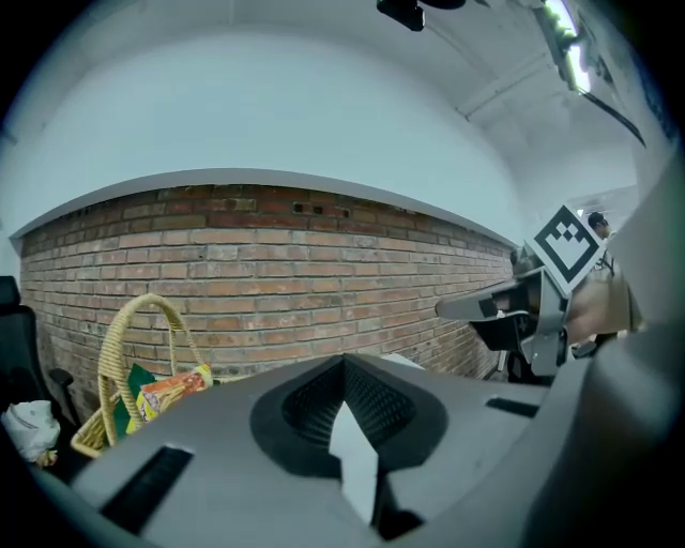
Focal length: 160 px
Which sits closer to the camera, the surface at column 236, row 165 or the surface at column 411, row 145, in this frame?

The surface at column 236, row 165.

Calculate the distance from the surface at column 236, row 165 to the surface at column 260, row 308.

45.9 cm.

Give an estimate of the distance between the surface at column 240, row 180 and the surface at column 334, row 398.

60.9 cm.

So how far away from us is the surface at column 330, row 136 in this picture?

47.3 cm.

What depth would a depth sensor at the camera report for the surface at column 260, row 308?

51.5 cm.

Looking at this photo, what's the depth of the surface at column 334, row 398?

9.2 cm.

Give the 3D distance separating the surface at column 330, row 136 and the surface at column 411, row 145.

43.4 cm.

